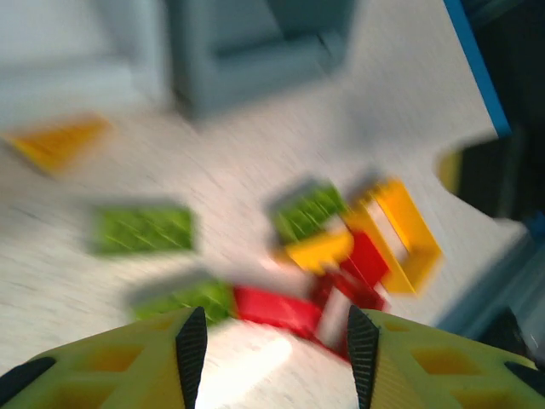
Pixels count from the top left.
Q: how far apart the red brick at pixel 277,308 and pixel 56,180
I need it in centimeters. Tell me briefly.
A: Roughly 17 centimetres.
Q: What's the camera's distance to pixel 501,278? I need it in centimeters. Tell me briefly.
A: Approximately 46 centimetres.
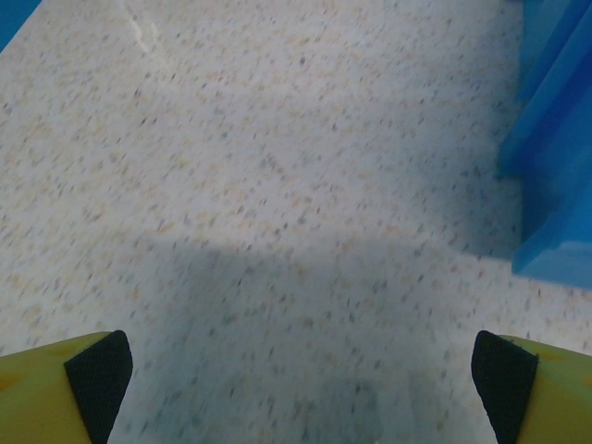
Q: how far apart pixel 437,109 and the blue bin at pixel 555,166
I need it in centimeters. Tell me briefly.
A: Roughly 8 centimetres.
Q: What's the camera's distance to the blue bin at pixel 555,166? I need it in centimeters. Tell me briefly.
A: Approximately 13 centimetres.
